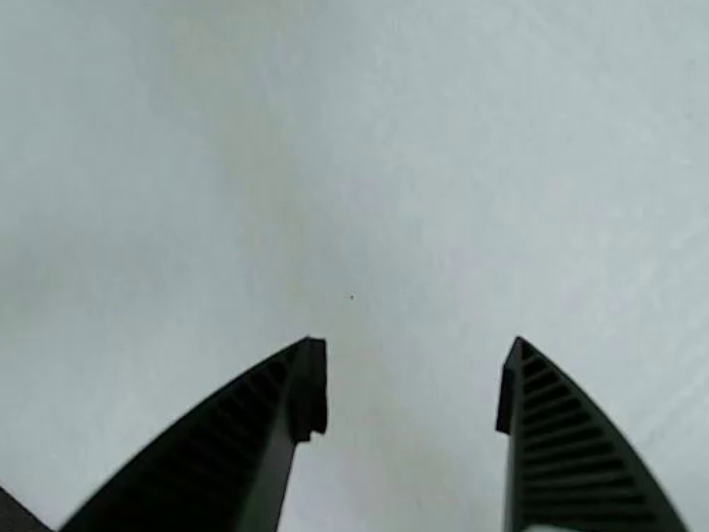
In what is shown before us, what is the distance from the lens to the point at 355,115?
24.9 cm

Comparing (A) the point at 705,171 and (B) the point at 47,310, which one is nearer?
(A) the point at 705,171

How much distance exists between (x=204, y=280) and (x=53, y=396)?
0.284 feet

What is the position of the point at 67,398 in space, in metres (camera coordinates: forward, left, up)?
(0.278, 0.124, -0.057)

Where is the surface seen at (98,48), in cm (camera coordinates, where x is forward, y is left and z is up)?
(26.2, 10.4, 8.8)

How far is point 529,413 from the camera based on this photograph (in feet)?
0.35

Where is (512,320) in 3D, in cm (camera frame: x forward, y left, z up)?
(24.7, -6.1, -2.1)

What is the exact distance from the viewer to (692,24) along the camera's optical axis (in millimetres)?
228

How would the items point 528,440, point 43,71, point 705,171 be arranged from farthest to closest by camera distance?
point 43,71 > point 705,171 > point 528,440

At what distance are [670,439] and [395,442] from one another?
0.10 metres

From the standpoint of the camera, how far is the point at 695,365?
9.40 inches

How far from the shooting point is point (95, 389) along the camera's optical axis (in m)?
0.28

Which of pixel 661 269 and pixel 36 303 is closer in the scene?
pixel 661 269

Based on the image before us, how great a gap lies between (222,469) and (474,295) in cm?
16.8

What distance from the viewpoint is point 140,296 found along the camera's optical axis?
26.9 cm

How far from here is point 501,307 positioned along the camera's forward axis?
24.7 centimetres

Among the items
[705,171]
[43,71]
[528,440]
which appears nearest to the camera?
[528,440]

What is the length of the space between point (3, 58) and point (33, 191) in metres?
0.06

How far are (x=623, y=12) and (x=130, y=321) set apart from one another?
227 mm

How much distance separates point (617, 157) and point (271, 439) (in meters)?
0.18

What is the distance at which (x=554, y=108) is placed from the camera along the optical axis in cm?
23.8

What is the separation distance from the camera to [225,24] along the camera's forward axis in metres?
0.25

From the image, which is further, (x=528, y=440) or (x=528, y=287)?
(x=528, y=287)
